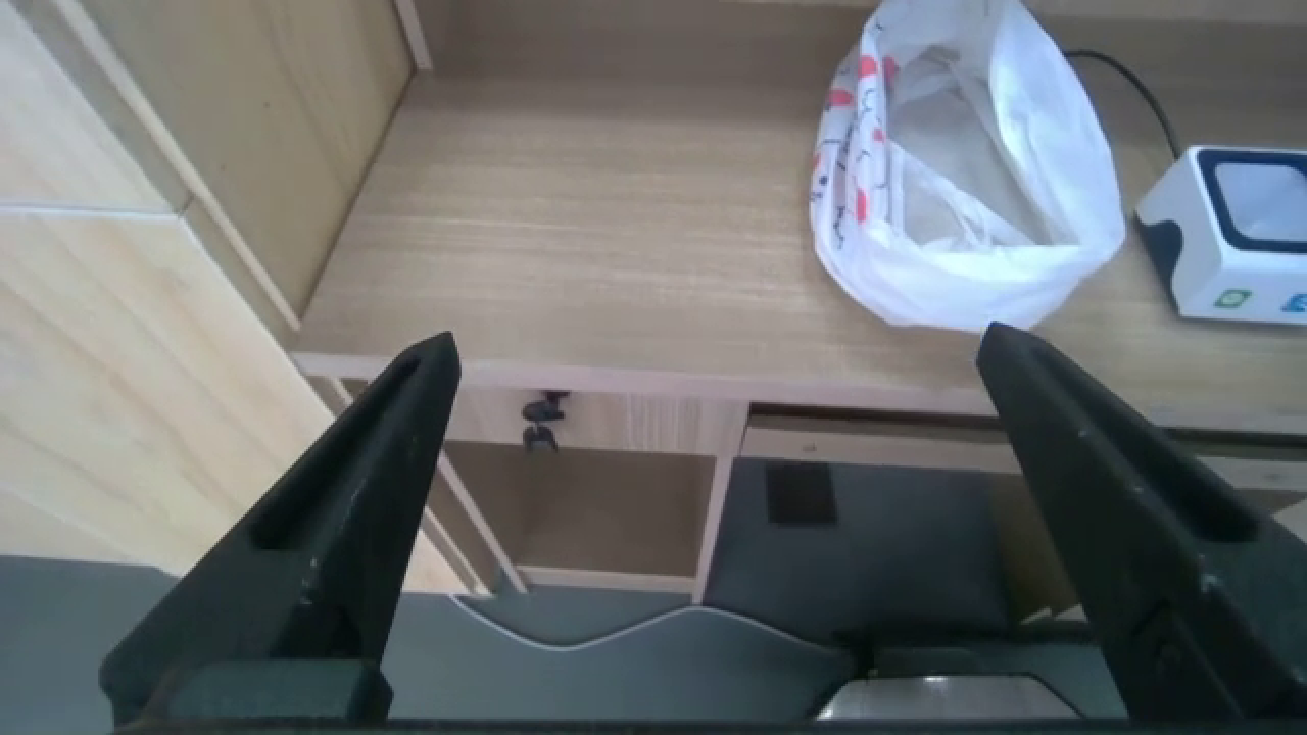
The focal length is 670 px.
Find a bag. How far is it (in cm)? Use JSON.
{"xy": [960, 174], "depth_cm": 53.9}
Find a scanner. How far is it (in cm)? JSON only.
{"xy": [1236, 207], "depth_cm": 45.4}
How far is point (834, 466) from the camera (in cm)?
119.0
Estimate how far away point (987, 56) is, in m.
0.536
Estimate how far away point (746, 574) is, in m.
1.089
